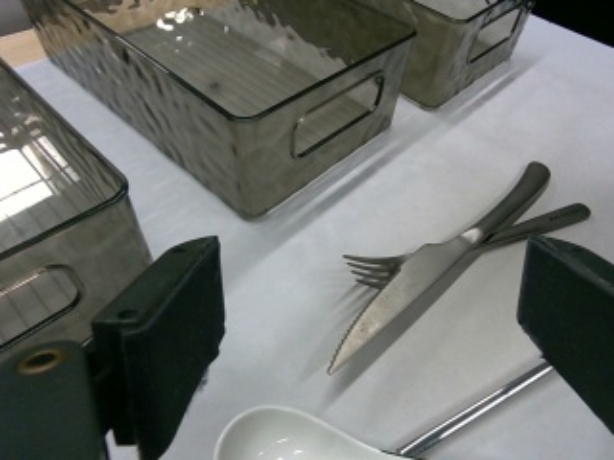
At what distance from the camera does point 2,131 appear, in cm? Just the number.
29.3
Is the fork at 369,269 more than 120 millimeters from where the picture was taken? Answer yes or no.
yes
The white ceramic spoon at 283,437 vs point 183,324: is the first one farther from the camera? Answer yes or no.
yes
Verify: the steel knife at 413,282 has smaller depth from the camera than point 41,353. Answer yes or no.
no
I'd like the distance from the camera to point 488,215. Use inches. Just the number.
10.0
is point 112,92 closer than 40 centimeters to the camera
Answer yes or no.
yes
